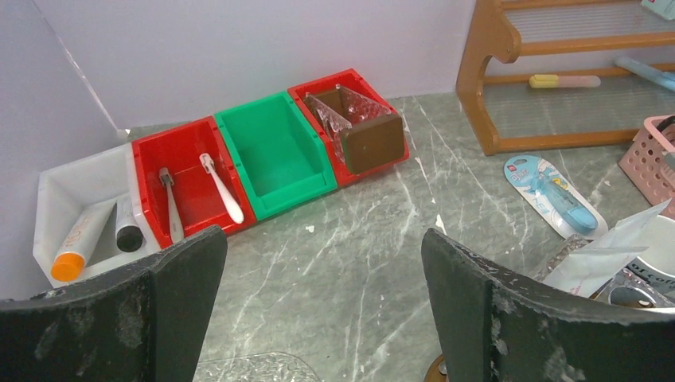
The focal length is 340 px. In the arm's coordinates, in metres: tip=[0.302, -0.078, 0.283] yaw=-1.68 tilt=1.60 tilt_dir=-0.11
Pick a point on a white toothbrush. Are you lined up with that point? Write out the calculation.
White toothbrush: pixel (232, 207)
Where the gripper would land, going straight down: (341, 380)
Gap right in the image ≈ -0.137 m
Gap up in the image ≈ 0.184 m
Image right, in the arm's axes = (cos(yaw), sin(yaw)) = (cos(-1.68), sin(-1.68)) = (-0.109, -0.994)
Image up, in the arm's axes = (-sin(yaw), cos(yaw)) = (0.994, -0.109)
Move = gap right × image right + gap up × image up = -0.137 × (-0.109, -0.994) + 0.184 × (0.994, -0.109) = (0.198, 0.116) m
Target = tip + move = (0.302, -0.078) + (0.198, 0.116) = (0.500, 0.038) m
Length of the move = √(0.198² + 0.116²) = 0.229 m
Lined up (within 0.02 m)? 0.229 ≥ 0.02, so no
